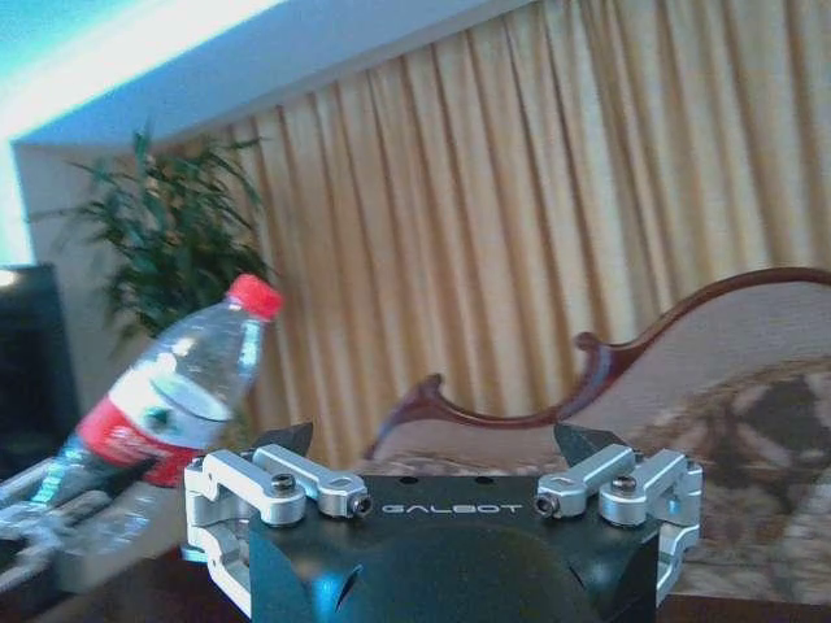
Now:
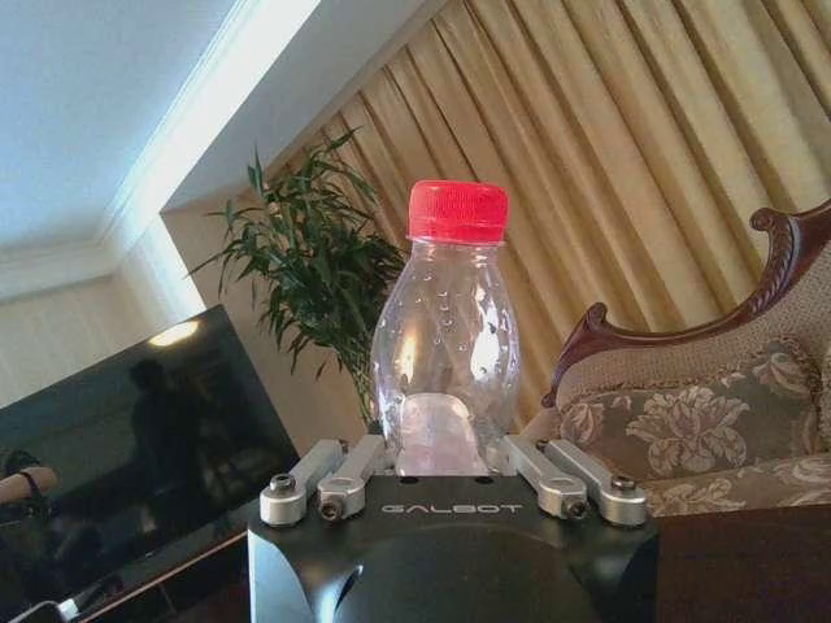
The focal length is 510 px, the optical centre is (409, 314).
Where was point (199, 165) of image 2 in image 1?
[79, 110]
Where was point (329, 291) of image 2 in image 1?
[182, 286]
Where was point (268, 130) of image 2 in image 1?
[171, 105]
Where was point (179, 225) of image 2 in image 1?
[33, 163]
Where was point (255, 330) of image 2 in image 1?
[83, 301]
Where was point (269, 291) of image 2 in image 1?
[114, 266]
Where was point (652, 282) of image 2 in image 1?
[489, 368]
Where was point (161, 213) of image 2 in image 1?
[14, 144]
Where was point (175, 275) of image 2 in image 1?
[12, 216]
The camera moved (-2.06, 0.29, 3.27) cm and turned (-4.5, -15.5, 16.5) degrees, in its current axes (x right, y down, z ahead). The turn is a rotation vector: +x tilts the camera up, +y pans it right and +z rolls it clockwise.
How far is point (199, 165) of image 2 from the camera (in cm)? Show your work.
In image 1: (79, 110)
Lens distortion: small
With the camera's turn undone = (79, 110) rotated by (4.5, 15.5, -16.5) degrees = (199, 167)
Parallax in y = 167 - 165 = 2 px, too small to triangulate
Depth by eye: about 247.7 cm
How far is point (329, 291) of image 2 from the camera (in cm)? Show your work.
In image 1: (182, 286)
Lens distortion: small
With the camera's turn undone = (182, 286) rotated by (4.5, 15.5, -16.5) degrees = (327, 292)
Parallax in x = 327 - 329 = -2 px, too small to triangulate
Depth by eye: about 221.7 cm
